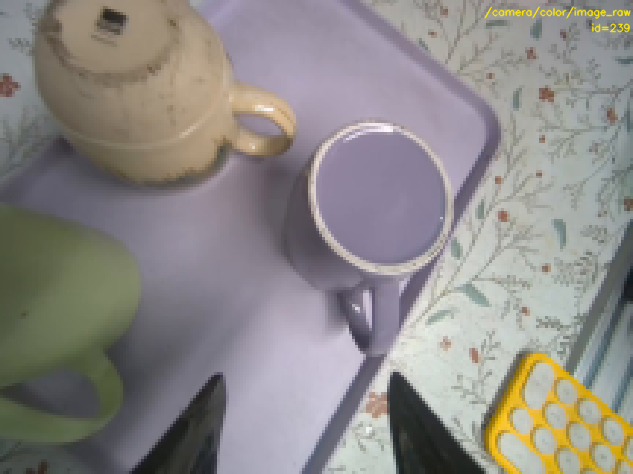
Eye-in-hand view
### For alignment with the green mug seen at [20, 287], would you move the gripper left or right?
I'm going with left.

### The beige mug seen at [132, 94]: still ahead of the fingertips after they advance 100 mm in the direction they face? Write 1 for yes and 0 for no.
0

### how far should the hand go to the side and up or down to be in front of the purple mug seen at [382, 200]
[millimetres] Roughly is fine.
39 mm right and 44 mm up to line up with the purple mug seen at [382, 200].

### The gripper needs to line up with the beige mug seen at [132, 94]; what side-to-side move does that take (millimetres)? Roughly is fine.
Should be 76 mm left.

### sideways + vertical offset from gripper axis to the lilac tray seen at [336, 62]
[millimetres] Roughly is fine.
You'd go 31 mm right and 113 mm up.

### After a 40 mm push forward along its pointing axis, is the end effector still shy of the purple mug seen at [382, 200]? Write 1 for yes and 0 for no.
1

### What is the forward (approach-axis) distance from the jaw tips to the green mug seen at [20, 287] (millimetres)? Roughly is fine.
21 mm more.

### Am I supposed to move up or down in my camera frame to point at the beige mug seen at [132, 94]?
Direction: up.

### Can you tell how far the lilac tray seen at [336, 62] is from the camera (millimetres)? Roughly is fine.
Around 241 mm.

